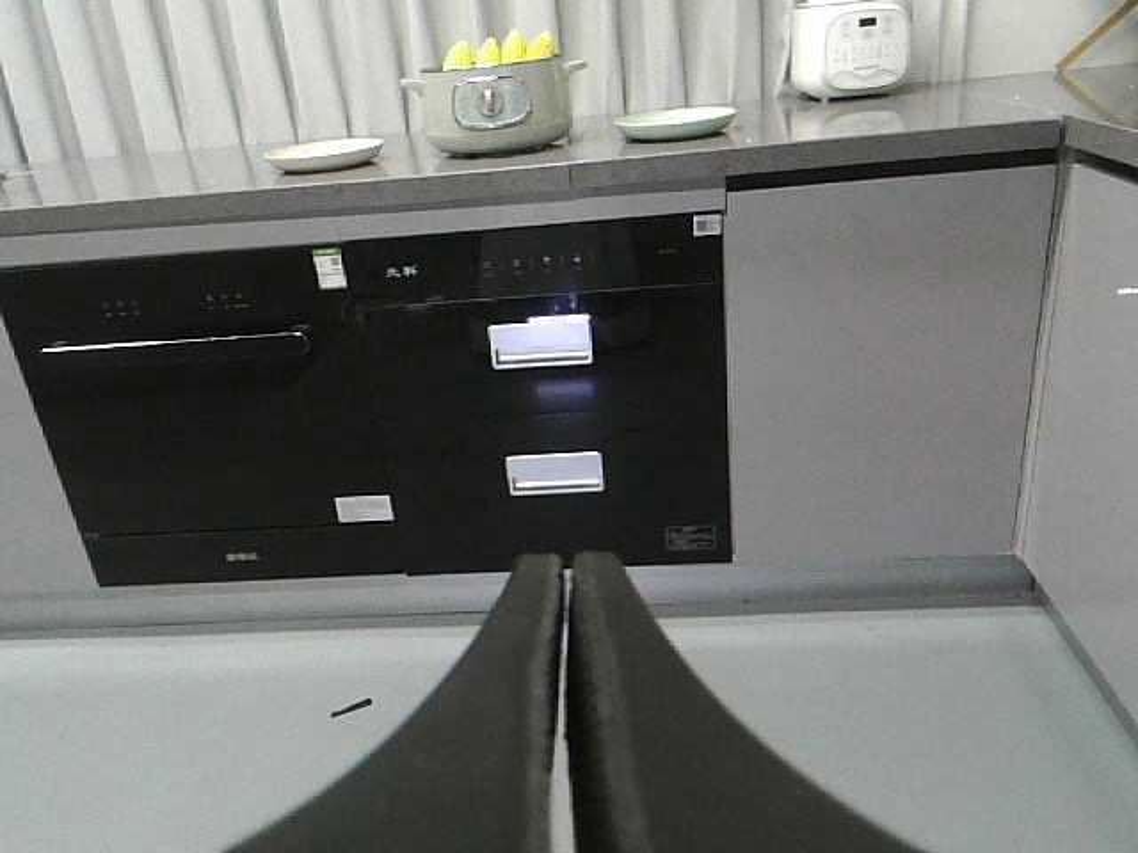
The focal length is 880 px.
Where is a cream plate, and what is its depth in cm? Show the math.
Position in the image: (306, 155)
Edge pixels: (270, 162), (379, 148)
Apparent size = √((379 - 270)² + (162 - 148)²) = 110 px
Actual size ≈ 17.3 cm
Depth = focal length × actual size / apparent size = 880 × 17.3 / 110 = 138.4 cm
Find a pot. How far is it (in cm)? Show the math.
Position in the image: (495, 107)
Edge pixels: (423, 115), (570, 100)
Apparent size = √((570 - 423)² + (115 - 100)²) = 148 px
Actual size ≈ 23.4 cm
Depth = focal length × actual size / apparent size = 880 × 23.4 / 148 = 139.1 cm
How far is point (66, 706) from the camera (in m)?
1.515
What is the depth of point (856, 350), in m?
1.366
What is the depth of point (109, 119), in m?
1.955
